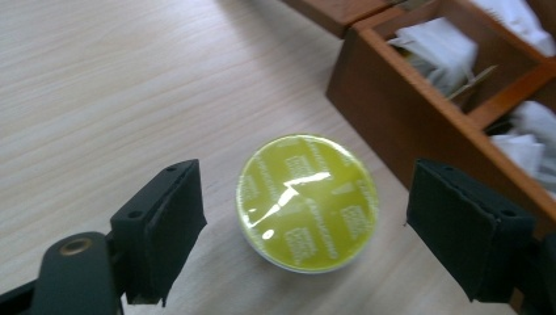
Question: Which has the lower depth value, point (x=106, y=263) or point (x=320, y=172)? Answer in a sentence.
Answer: Weighing point (x=106, y=263) against point (x=320, y=172) for camera distance, the nearer is point (x=106, y=263).

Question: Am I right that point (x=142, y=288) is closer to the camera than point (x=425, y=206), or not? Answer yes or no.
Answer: Yes

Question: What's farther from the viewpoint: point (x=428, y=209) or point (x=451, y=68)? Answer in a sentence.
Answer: Checking point (x=428, y=209) against point (x=451, y=68), the farther from the camera turns out to be point (x=451, y=68).

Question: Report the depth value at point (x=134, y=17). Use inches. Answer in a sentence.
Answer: Point (x=134, y=17) lies at roughly 7.3 inches from the camera.

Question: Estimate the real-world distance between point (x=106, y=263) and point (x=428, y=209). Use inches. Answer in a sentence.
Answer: The 3D distance between point (x=106, y=263) and point (x=428, y=209) comes to 3.3 inches.

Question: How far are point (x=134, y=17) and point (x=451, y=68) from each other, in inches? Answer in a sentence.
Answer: Point (x=134, y=17) and point (x=451, y=68) are 7.4 inches apart.

